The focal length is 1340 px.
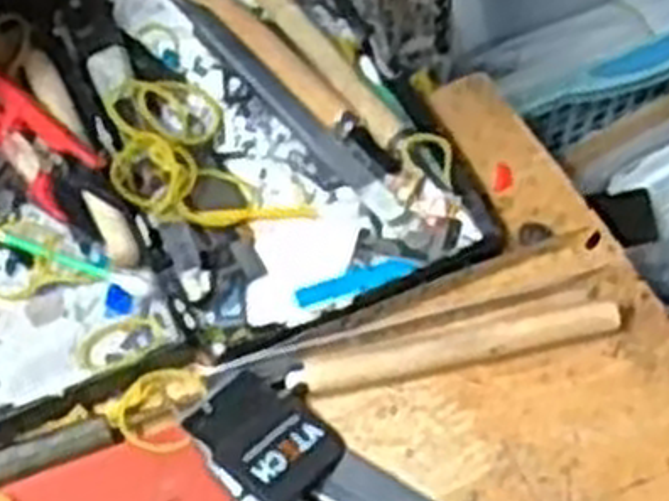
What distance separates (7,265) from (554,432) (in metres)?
0.190

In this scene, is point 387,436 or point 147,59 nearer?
point 387,436

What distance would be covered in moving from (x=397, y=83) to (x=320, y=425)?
0.134 m

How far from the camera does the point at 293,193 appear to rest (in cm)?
46.6

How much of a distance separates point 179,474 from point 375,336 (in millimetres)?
75

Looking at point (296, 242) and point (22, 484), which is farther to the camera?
point (296, 242)

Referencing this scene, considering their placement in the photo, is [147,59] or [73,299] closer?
[73,299]

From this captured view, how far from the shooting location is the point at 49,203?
1.529 ft

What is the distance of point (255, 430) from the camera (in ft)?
1.301

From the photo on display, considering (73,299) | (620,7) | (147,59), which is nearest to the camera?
(73,299)

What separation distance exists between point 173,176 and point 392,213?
0.246 feet

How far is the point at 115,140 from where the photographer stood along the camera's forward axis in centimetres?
46.8

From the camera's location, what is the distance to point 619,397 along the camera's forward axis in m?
0.411

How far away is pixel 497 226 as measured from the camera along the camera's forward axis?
1.476 feet

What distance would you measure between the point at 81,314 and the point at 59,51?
0.105 meters

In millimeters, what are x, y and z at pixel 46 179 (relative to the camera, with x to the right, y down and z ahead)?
(-97, -23, 468)

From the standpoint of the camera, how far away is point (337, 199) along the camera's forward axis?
1.516ft

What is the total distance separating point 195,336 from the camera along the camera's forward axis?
42.6cm

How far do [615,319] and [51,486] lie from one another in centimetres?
18.0

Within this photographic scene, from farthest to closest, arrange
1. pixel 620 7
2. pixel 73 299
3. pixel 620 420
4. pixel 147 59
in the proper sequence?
pixel 620 7 > pixel 147 59 > pixel 73 299 > pixel 620 420

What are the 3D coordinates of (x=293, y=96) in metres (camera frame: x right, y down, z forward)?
(-0.014, -0.054, 0.481)

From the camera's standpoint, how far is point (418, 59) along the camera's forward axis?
0.494m

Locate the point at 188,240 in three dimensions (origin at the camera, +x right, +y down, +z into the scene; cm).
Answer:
(-4.8, -0.3, 45.1)
